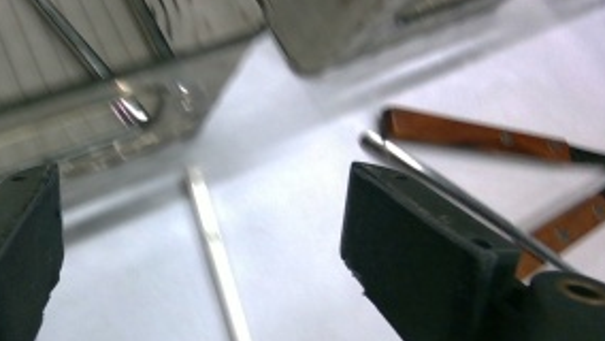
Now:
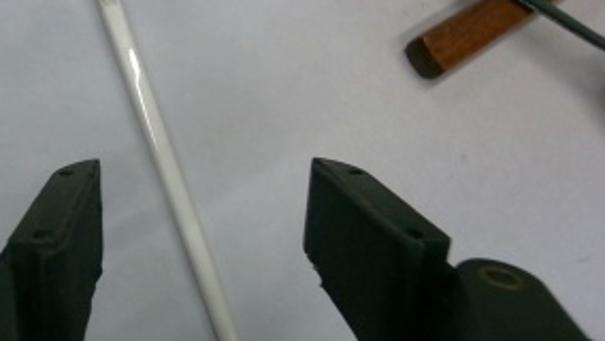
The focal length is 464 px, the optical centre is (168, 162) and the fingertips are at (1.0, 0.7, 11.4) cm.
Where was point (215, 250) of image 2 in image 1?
out of view
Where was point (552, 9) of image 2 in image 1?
[559, 260]
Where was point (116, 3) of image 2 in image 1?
[218, 239]
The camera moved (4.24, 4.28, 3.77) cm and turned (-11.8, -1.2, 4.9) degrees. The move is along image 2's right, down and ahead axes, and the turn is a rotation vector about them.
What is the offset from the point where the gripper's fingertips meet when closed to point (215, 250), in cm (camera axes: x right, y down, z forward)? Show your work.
In image 1: out of view, so can't triangulate
Depth by eye: about 14.7 cm
Right of the camera = (x - centre x) * depth / focal length = (215 - 168) * 14.7 / 464 = 1.5 cm
Down from the camera = (y - centre y) * depth / focal length = (250 - 162) * 14.7 / 464 = 2.8 cm
Offset = (right, down, depth) - fingertips = (1.5, 2.8, 14.7) - (1.0, 0.7, 11.4) = (0.5, 2.1, 3.3) cm
If I closed now, would that point be between the fingertips? no
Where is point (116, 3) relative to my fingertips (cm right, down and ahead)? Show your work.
In image 1: (218, 239)
Lens distortion: small
With the camera's turn undone = (218, 239) rotated by (11.8, 1.2, -4.9) degrees = (230, 138)
Parallax in y = 138 - 3 = 135 px
Pixels from centre = 138 - 162 = -24 px
Depth = (focal length * move down - pixels from centre * move ahead) / parallax = (464 * 4.28 - (-24) * 3.77) / 135 = (1985.92 - (-90.48)) / 135 = 2076.4 / 135 = 15.4 cm
Right of the camera = (x - centre x) * depth / focal length = (116 - 168) * 15.4 / 464 = -1.7 cm
Down from the camera = (y - centre y) * depth / focal length = (3 - 162) * 15.4 / 464 = -5.3 cm
Offset = (right, down, depth) - fingertips = (-1.7, -5.3, 15.4) - (1.0, 0.7, 11.4) = (-2.7, -6.0, 4.0) cm
If I closed now, would that point be between the fingertips? no
